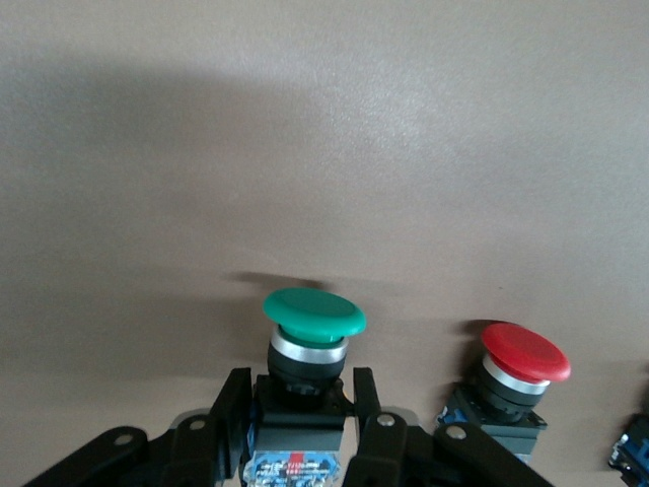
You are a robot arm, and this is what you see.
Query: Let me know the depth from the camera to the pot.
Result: I can't see the pot here.
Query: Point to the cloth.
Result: I don't see the cloth anywhere in the frame.
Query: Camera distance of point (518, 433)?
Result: 17.7 centimetres
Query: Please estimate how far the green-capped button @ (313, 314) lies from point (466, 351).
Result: 9.9 centimetres
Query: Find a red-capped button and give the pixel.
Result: (523, 351)
